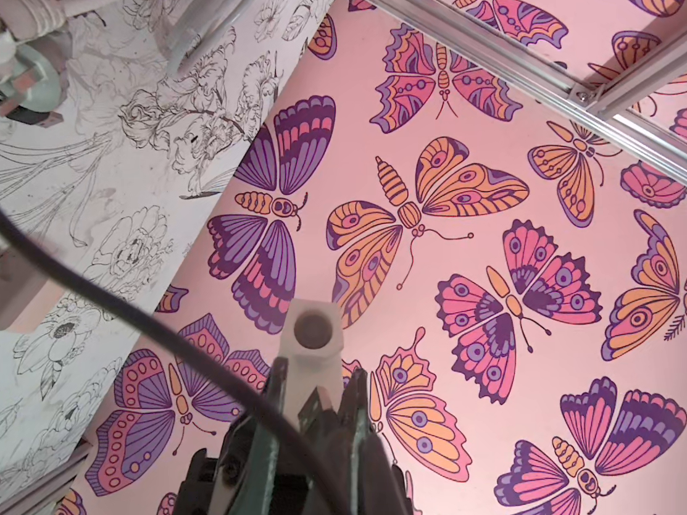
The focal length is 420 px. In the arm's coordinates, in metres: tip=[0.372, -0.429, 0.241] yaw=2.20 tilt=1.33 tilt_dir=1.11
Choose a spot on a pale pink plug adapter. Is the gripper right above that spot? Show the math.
Pale pink plug adapter: at (12, 297)
Where the gripper would land: left of the picture
Gap right in the picture ≈ -0.088 m (as if seen from straight overhead; perspective puts the point's pixel right of the landing spot)
Gap up in the picture ≈ -0.166 m
Picture right, in the arm's axes = (cos(yaw), sin(yaw)) = (cos(2.20), sin(2.20)) = (-0.589, 0.808)
Picture up, in the arm's axes = (-sin(yaw), cos(yaw)) = (-0.808, -0.589)
Move = gap right * picture right + gap up * picture up = -0.088 * (-0.589, 0.808) + (-0.166) * (-0.808, -0.589) = (0.186, 0.027) m
New position = tip + move = (0.372, -0.429) + (0.186, 0.027) = (0.558, -0.402) m
Distance to move = sqrt(0.186^2 + 0.027^2) = 0.188 m
Lined up (within 0.02 m)? 0.188 >= 0.02, so no
